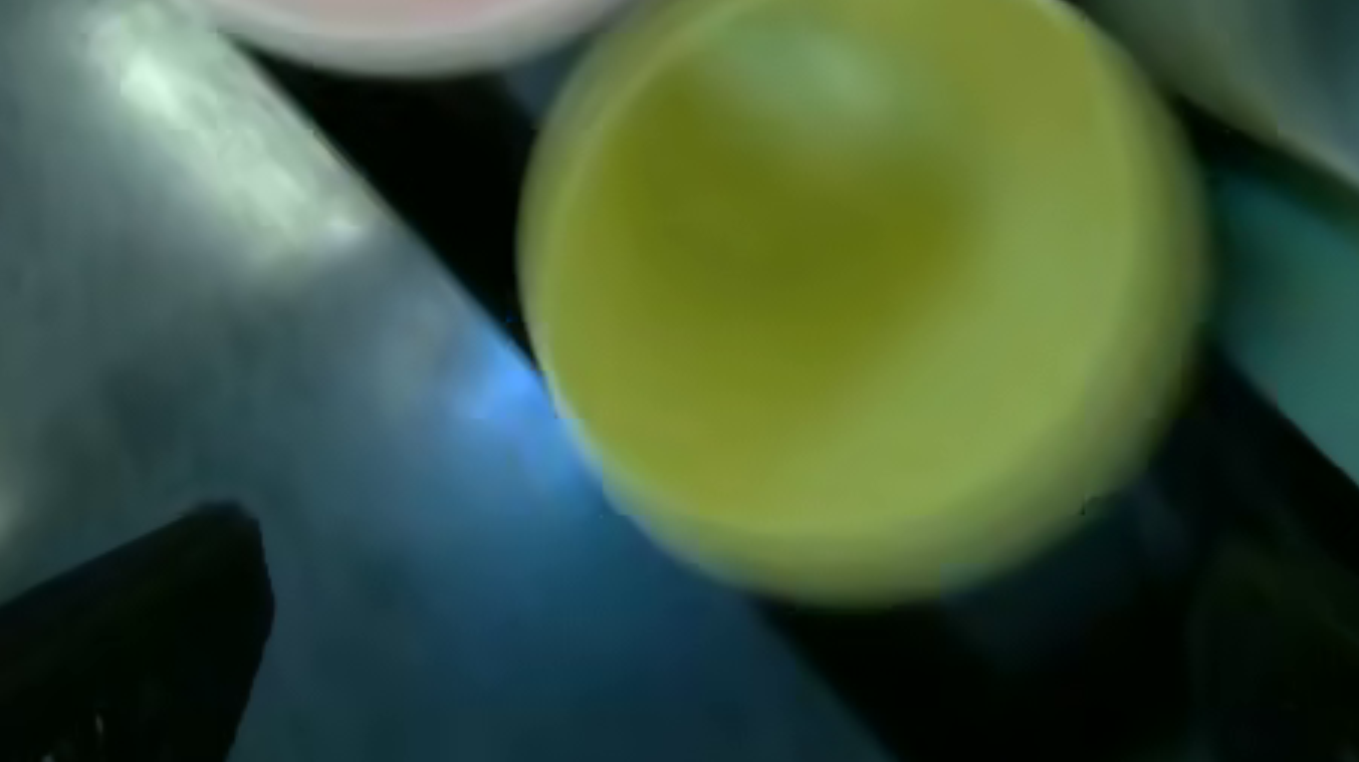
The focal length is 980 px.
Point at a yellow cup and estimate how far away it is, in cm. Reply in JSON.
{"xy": [863, 260], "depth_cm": 14.0}
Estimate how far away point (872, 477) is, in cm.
13.3
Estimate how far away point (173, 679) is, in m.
0.084
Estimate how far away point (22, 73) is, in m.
0.187
